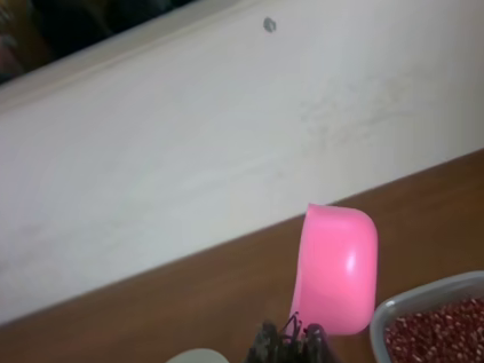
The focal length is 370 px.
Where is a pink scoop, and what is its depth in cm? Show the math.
Pixel: (332, 304)
Edge pixels: (329, 333), (346, 209)
Apparent span = sqrt((346 - 329)**2 + (333 - 209)**2) = 125 px
Physical span ~ 3.8 cm
Depth = focal length * physical span / apparent span = 370 * 3.8 / 125 = 11.2 cm
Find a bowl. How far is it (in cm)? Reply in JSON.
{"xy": [479, 284], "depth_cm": 40.6}
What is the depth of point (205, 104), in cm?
59.0
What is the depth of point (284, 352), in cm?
8.2
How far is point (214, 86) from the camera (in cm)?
57.7
